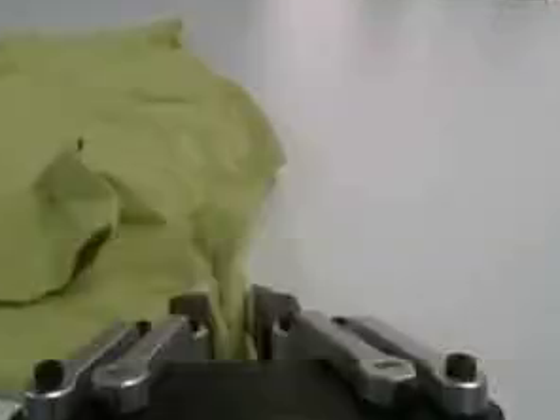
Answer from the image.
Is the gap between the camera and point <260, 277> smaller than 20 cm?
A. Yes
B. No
B
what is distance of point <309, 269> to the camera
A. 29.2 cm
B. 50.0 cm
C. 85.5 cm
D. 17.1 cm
A
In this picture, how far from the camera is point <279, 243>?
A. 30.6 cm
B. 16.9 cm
A
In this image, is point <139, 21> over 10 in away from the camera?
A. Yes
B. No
A
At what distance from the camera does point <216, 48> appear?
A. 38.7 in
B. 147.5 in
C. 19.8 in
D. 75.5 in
C
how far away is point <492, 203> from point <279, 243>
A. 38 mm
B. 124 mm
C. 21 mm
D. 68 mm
B
